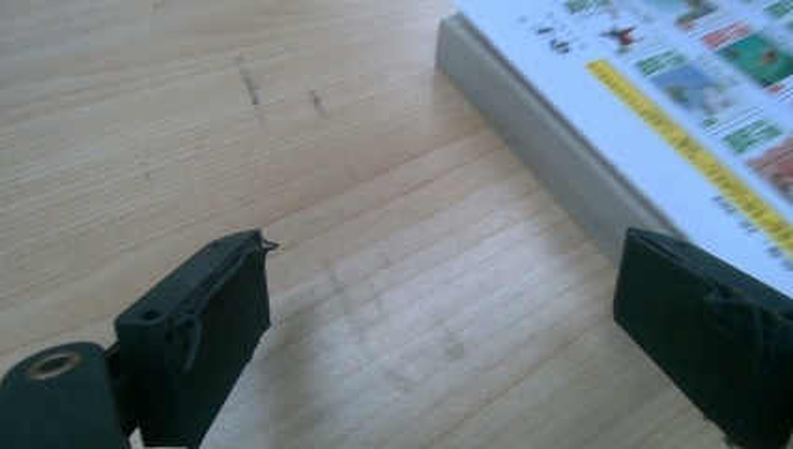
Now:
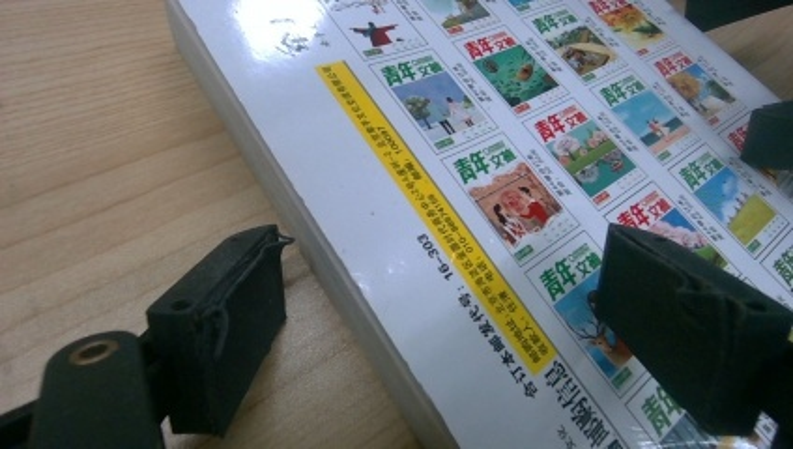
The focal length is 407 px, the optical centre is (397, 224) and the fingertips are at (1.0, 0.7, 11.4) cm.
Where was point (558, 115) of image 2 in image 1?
out of view
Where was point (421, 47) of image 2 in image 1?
[663, 43]
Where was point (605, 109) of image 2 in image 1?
out of view
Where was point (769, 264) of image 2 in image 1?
out of view
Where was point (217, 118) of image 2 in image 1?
[482, 117]
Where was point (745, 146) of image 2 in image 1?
out of view
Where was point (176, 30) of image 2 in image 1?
[448, 49]
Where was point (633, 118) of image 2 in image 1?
out of view
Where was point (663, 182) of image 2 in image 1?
out of view
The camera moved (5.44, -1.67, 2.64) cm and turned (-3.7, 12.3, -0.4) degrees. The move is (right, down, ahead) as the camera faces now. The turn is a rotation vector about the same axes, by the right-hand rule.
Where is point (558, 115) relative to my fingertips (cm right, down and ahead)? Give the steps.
Match in image 1: out of view, so can't triangulate
Depth ≈ 12.9 cm
Right of the camera = (x − centre x) × depth / focal length = (558 − 397) × 12.9 / 407 = 5.1 cm
Down from the camera = (y − centre y) × depth / focal length = (115 − 224) × 12.9 / 407 = -3.5 cm
From the fingertips = (right, down, depth) − fingertips = (5.1, -3.5, 12.9) − (1.0, 0.7, 11.4) = (4.1, -4.2, 1.5) cm
Would the fingertips close on that exact spot? no
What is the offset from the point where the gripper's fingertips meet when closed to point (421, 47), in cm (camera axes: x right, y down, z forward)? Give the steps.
Match in image 1: (663, 43)
Lens distortion: small
Corrected for the turn = (663, 43) rotated by (3.7, -12.3, 0.4) degrees = (559, 33)
Shift in x = 559 − 421 = 138 px
Pixels from centre = 559 − 397 = 162 px
Depth = (focal length × move right − pixels from centre × move ahead) / shift = (407 × 5.44 − 162 × 2.64) / 138 = (2214.08 − 427.68) / 138 = 1786.4 / 138 = 12.9 cm
Right of the camera = (x − centre x) × depth / focal length = (421 − 397) × 12.9 / 407 = 0.8 cm
Down from the camera = (y − centre y) × depth / focal length = (47 − 224) × 12.9 / 407 = -5.6 cm
From the fingertips = (right, down, depth) − fingertips = (0.8, -5.6, 12.9) − (1.0, 0.7, 11.4) = (-0.2, -6.3, 1.5) cm
Would the fingertips close on that exact spot? no
